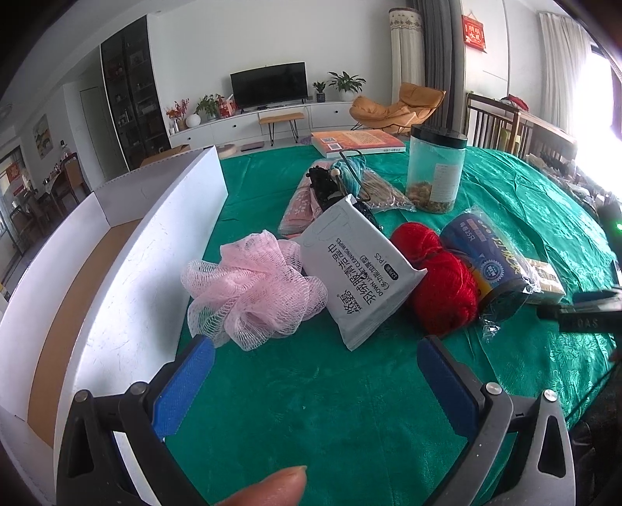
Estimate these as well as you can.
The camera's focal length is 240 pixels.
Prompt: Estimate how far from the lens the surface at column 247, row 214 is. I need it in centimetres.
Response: 33.5 cm

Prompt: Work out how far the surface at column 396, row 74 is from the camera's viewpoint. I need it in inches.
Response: 76.7 in

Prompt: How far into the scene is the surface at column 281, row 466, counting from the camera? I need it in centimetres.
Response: 11.7 cm

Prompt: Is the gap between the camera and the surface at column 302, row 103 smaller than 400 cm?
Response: Yes

